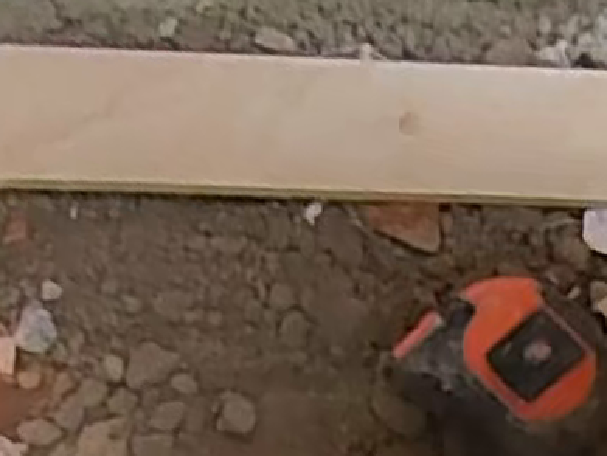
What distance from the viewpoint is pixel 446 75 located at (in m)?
0.68

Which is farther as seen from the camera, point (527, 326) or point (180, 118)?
point (180, 118)

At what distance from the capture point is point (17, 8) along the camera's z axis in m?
0.69

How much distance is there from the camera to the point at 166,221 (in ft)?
2.02

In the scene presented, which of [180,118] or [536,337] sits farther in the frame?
[180,118]

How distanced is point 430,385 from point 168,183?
7.14 inches

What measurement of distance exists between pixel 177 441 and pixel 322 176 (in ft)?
0.54

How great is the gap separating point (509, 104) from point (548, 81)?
0.04 metres

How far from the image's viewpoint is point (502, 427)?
20.05 inches

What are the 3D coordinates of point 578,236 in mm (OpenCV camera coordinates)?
(143, 5, 626)

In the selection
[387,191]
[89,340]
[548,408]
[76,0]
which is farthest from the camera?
[76,0]

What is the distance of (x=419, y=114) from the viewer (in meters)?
0.66

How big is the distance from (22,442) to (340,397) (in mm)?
147

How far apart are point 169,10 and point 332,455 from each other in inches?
11.85

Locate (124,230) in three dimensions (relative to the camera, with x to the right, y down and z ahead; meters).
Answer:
(-0.091, 0.001, 0.609)

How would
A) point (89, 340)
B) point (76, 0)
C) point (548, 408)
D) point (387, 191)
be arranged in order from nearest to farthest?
1. point (548, 408)
2. point (89, 340)
3. point (387, 191)
4. point (76, 0)

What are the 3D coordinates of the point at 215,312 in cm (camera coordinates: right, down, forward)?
(-4.3, 4.1, 58.0)

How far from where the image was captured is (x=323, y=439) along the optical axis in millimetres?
547

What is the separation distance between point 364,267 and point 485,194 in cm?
7.6

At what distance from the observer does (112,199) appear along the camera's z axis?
0.62m

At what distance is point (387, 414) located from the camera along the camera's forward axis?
1.816 ft

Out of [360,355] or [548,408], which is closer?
[548,408]

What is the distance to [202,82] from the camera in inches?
25.63
